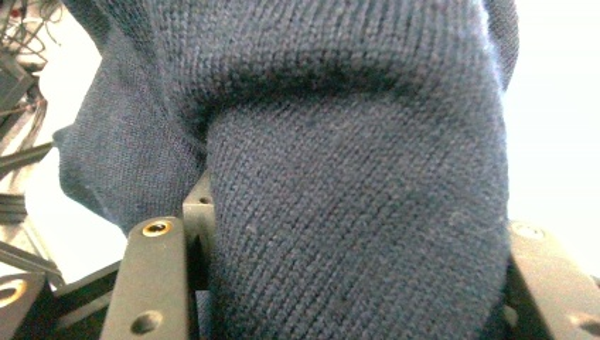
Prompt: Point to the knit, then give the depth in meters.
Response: <354, 213>, 0.061 metres

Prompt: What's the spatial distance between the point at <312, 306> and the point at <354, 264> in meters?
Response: 0.012

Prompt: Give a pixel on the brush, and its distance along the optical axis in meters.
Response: not in this picture

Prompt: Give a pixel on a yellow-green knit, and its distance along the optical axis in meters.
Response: not in this picture

